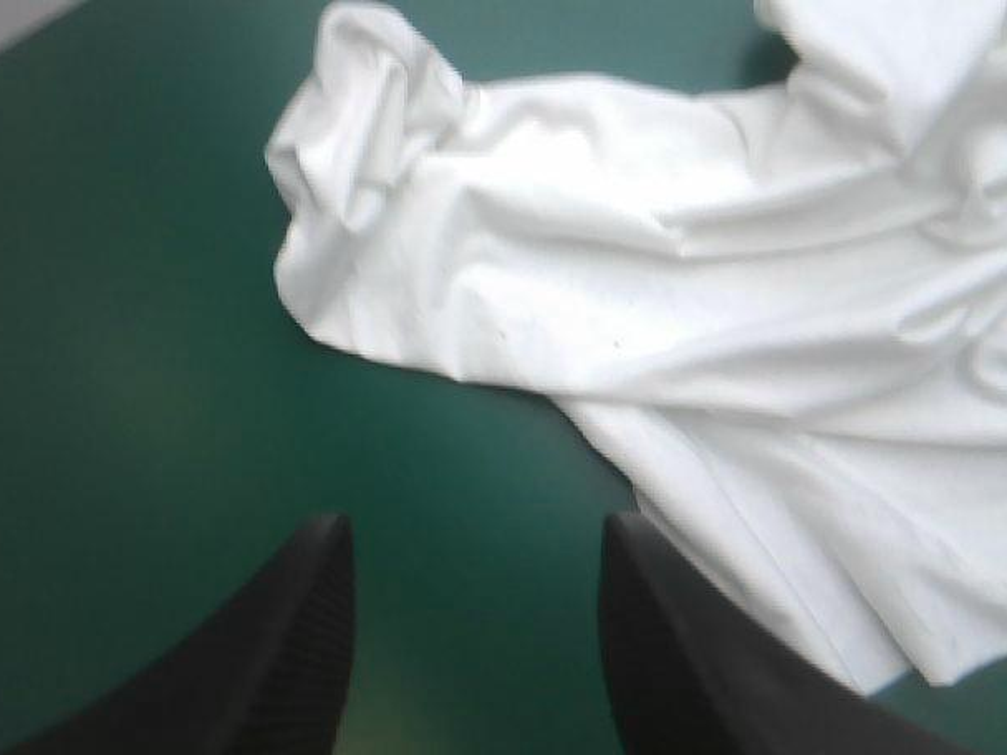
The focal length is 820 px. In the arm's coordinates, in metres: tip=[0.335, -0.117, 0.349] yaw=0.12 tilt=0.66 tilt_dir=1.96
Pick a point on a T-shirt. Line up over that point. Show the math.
T-shirt: pixel (696, 298)
Going straight down, the gripper lands at: (598, 574)
Offset right in the image ≈ 0.054 m
Offset up in the image ≈ 0.120 m
Image right, in the arm's axes = (cos(yaw), sin(yaw)) = (cos(0.12), sin(0.12)) = (0.993, 0.120)
Image up, in the arm's axes = (-sin(yaw), cos(yaw)) = (-0.120, 0.993)
Move = offset right * image right + offset up * image up = 0.054 * (0.993, 0.120) + 0.120 * (-0.120, 0.993) = (0.039, 0.126) m
Goal = tip + move = (0.335, -0.117) + (0.039, 0.126) = (0.374, 0.009) m
Length of the move = sqrt(0.039^2 + 0.126^2) = 0.132 m
Lined up to begin with (within 0.02 m)? 0.132 >= 0.02, so no
